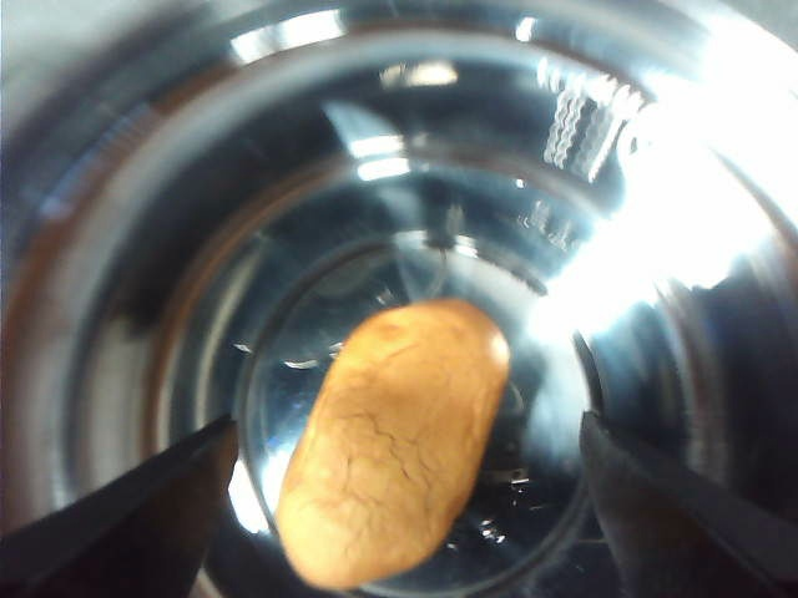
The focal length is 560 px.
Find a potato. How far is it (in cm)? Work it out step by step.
Position in the image: (383, 466)
Edges: (311, 410), (474, 479)
Size in pixels = √((474 − 311)² + (479 − 410)²) = 177 px
Actual size ≈ 4.7 cm
Distance from the camera = focal length × actual size / size in pixels = 560 × 4.7 / 177 = 14.9 cm
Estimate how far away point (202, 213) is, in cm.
18.6
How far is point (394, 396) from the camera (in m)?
0.145
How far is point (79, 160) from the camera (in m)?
0.151
